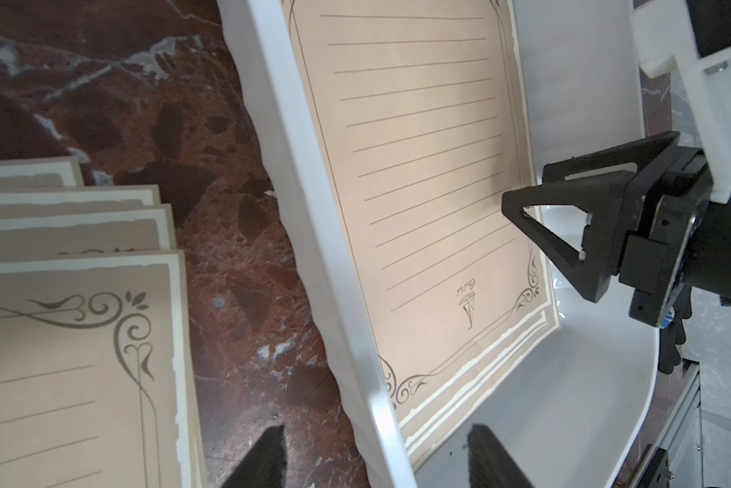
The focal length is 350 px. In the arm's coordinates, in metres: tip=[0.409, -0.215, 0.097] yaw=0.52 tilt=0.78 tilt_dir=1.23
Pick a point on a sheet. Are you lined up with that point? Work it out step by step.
Sheet: pixel (44, 172)
Where the gripper would land if lowered straight down: (269, 364)
Error right in the picture: about -0.076 m
Error up in the picture: about 0.073 m
Picture right, in the arm's axes = (cos(yaw), sin(yaw)) = (cos(0.52), sin(0.52)) = (0.868, 0.497)
Picture up, in the arm's axes = (-sin(yaw), cos(yaw)) = (-0.497, 0.868)
Move = error right * picture right + error up * picture up = -0.076 * (0.868, 0.497) + 0.073 * (-0.497, 0.868) = (-0.102, 0.026) m
Target = tip + move = (0.409, -0.215) + (-0.102, 0.026) = (0.307, -0.189) m
Distance to move = sqrt((-0.102)^2 + 0.026^2) = 0.105 m
Lined up (within 0.02 m)? 0.105 >= 0.02, so no
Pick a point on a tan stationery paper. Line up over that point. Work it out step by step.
Tan stationery paper: pixel (395, 7)
Where the gripper would land if lowered straight down: (269, 364)
Error right in the picture: about 0.065 m
Error up in the picture: about 0.174 m
Picture right, in the arm's axes = (cos(yaw), sin(yaw)) = (cos(0.52), sin(0.52)) = (0.868, 0.497)
Picture up, in the arm's axes = (-sin(yaw), cos(yaw)) = (-0.497, 0.868)
Move = error right * picture right + error up * picture up = 0.065 * (0.868, 0.497) + 0.174 * (-0.497, 0.868) = (-0.030, 0.183) m
Target = tip + move = (0.409, -0.215) + (-0.030, 0.183) = (0.379, -0.032) m
Distance to move = sqrt((-0.030)^2 + 0.183^2) = 0.185 m
Lined up before the move (within 0.02 m)? 0.185 >= 0.02, so no
